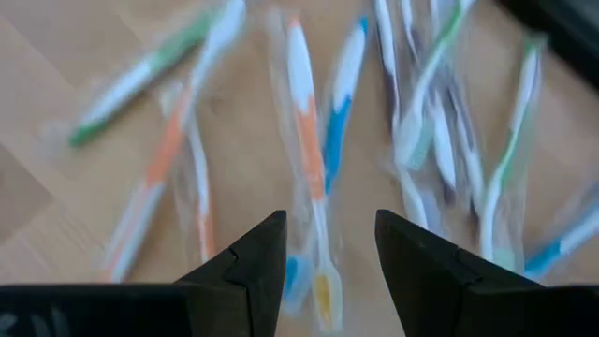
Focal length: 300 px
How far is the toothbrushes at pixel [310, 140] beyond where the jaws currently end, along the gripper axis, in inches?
3.1 in

